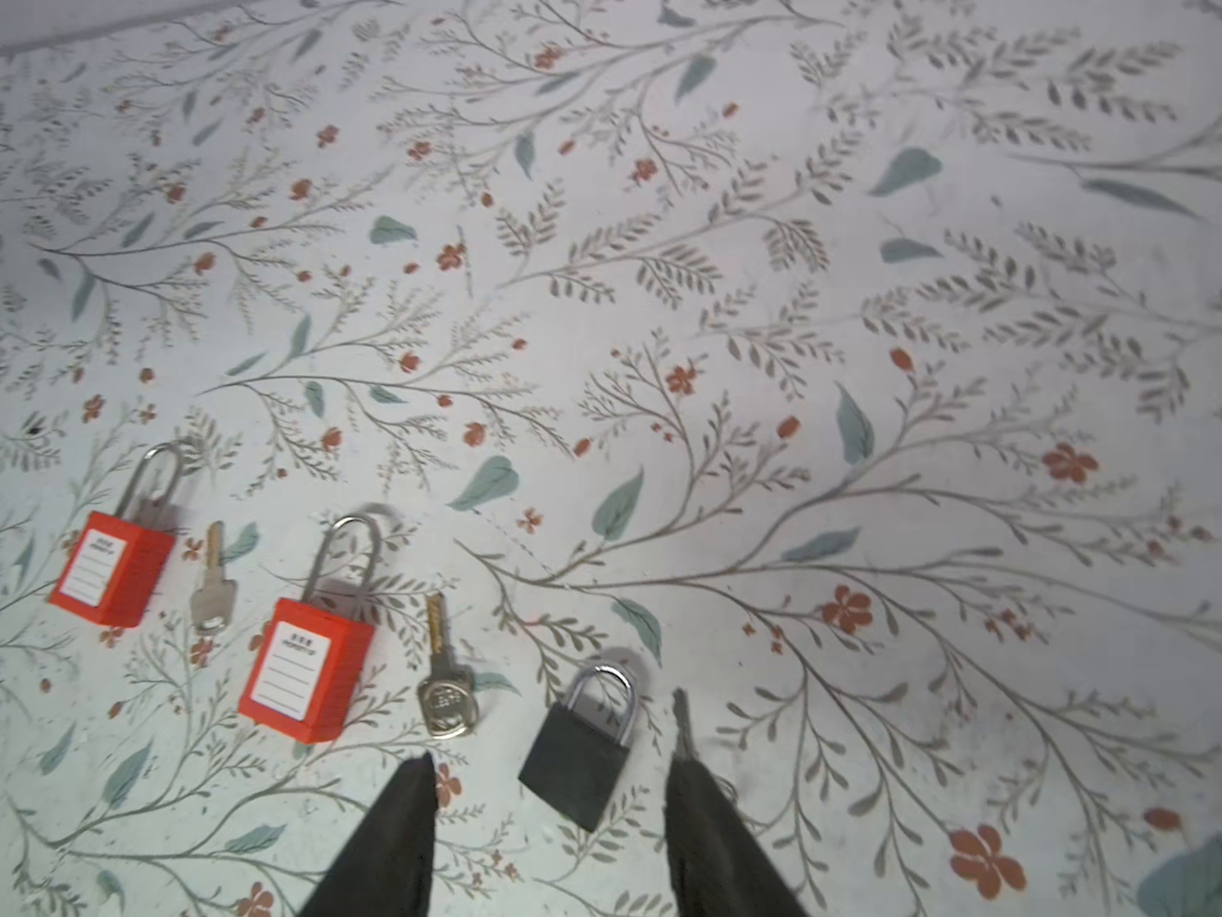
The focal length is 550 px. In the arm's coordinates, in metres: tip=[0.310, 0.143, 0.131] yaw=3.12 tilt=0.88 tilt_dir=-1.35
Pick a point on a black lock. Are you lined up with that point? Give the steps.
Black lock: pixel (575, 767)
Where the gripper would land if lowered straight down: (637, 748)
Gap right in the image ≈ -0.021 m
Gap up in the image ≈ -0.005 m
Image right, in the arm's axes = (cos(yaw), sin(yaw)) = (cos(3.12), sin(3.12)) = (-1.000, 0.022)
Image up, in the arm's axes = (-sin(yaw), cos(yaw)) = (-0.022, -1.000)
Move = gap right × image right + gap up × image up = -0.021 × (-1.000, 0.022) + (-0.005) × (-0.022, -1.000) = (0.021, 0.005) m
New position = tip + move = (0.310, 0.143) + (0.021, 0.005) = (0.331, 0.148) m
Length of the move = √(0.021² + 0.005²) = 0.022 m
Lined up (within 0.02 m)? 0.022 ≥ 0.02, so no
